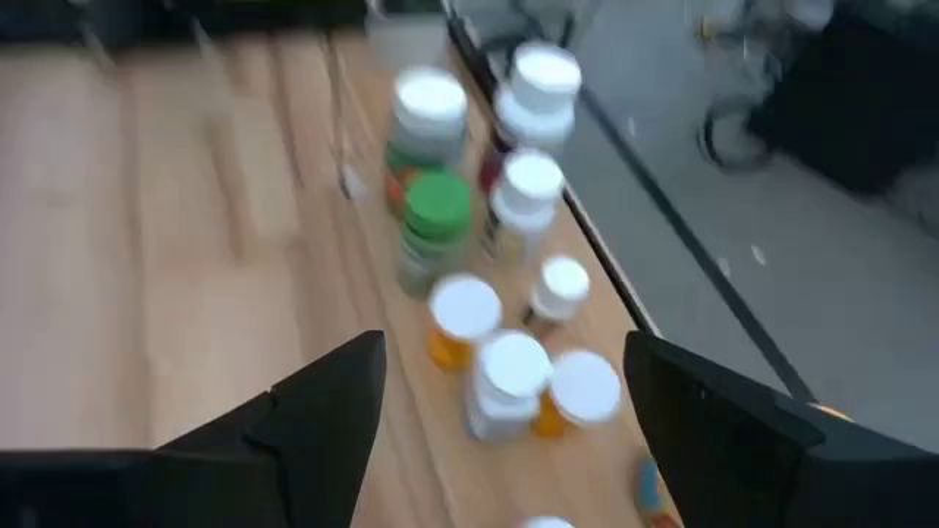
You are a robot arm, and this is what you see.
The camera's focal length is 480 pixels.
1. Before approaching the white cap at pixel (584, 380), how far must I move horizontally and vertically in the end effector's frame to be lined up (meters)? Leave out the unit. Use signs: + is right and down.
[0.061, 0.112]
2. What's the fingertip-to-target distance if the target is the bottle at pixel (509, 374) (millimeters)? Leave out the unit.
166
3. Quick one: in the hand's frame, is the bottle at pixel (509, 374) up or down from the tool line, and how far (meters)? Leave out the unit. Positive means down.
0.096
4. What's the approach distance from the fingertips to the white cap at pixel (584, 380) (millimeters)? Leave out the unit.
153
